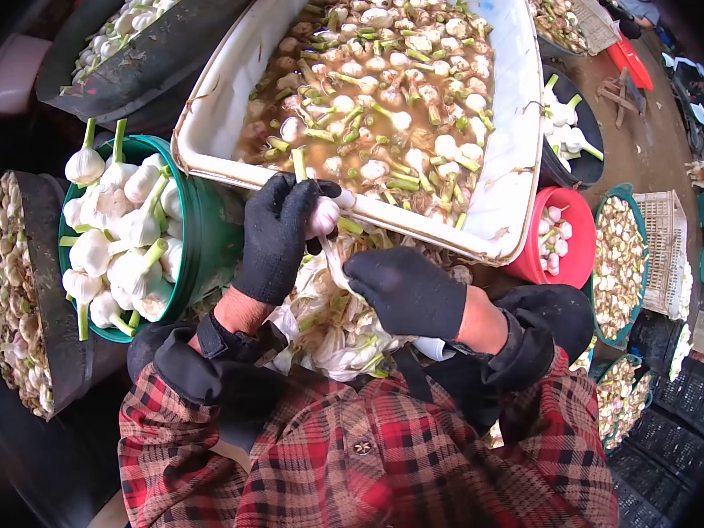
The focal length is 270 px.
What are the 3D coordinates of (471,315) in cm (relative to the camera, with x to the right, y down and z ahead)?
(10.3, 4.4, 21.5)

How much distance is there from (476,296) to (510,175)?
0.228 m

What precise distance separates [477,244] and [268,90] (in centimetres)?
43.6

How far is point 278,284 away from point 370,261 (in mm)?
79

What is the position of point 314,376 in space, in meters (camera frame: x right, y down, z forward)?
(-0.057, 0.176, 0.393)

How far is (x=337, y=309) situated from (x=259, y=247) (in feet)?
0.616

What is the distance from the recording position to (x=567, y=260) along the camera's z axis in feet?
1.829

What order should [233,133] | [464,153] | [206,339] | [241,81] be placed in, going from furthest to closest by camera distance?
[464,153] → [233,133] → [241,81] → [206,339]

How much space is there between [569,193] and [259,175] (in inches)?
27.62

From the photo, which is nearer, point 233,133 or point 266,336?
point 266,336

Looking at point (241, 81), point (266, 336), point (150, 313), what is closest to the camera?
point (266, 336)

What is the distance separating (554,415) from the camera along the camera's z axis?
144 millimetres

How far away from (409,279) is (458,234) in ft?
0.489

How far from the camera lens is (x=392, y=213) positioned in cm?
30.3

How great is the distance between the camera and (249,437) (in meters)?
0.301

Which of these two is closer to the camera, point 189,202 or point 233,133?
point 189,202

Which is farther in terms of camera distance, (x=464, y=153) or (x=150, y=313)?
(x=464, y=153)

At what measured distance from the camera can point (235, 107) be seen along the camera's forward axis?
0.359m

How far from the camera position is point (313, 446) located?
216 mm

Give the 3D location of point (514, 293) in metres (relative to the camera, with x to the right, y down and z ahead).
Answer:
(0.256, 0.044, 0.370)

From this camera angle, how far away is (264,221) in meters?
0.208

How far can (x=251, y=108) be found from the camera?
405 millimetres

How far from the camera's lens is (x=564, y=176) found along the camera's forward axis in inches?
15.92
